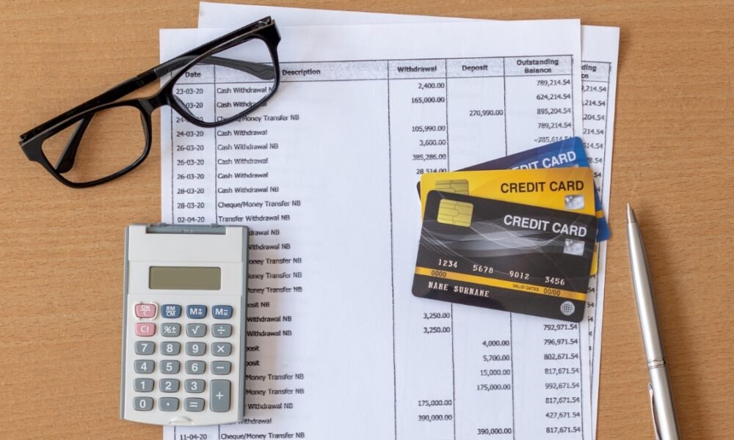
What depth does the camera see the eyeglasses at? 15.9 inches
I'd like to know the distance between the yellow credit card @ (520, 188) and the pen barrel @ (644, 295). 3.2 inches
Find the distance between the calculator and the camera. 15.3 inches
